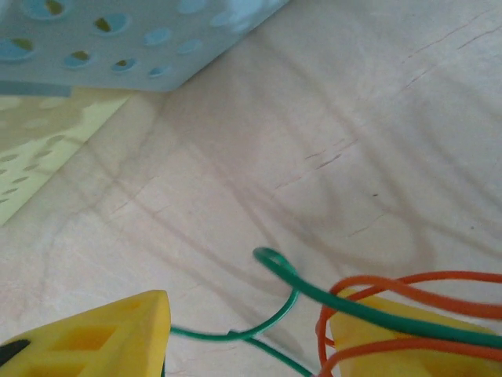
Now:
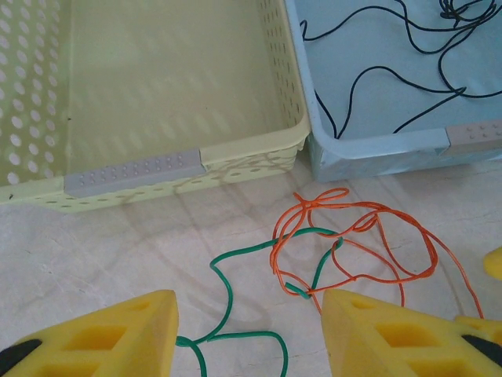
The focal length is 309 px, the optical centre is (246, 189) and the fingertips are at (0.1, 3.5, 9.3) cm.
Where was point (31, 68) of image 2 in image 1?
out of view
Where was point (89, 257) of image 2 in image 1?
[30, 268]
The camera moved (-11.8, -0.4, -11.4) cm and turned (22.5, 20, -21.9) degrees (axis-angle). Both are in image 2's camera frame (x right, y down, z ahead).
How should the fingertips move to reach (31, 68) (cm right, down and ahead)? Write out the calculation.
Match in image 1: out of view, so can't triangulate
Estimated depth ≈ 24.5 cm
Right of the camera ≈ -17.3 cm
Down from the camera ≈ -9.7 cm
From the fingertips = (right, down, depth) - fingertips = (-17.3, -9.7, 24.5) - (0.1, 3.5, 9.3) = (-17.4, -13.2, 15.2) cm
Is that point where the fingertips would close? no
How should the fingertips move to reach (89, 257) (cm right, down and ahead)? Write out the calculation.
Match in image 1: (30, 268)
Lens distortion: small
With the camera's turn undone = (30, 268) rotated by (-22.5, -20, 21.9) degrees = (-329, 309)
Parallax in x = -329 - 89 = -418 px
Pixels from centre = -329 - 246 = -575 px
Depth = (focal length · move right - pixels from centre · move ahead) / parallax = (309 · (-11.8) - (-575) · (-11.4)) / (-418) = (-3646.2 - 6555) / (-418) = -10201.2 / (-418) = 24.4 cm
Right of the camera ≈ -12.6 cm
Down from the camera ≈ 5.4 cm
From the fingertips = (right, down, depth) - fingertips = (-12.6, 5.4, 24.4) - (0.1, 3.5, 9.3) = (-12.7, 1.9, 15.1) cm
Is that point where the fingertips would close? no
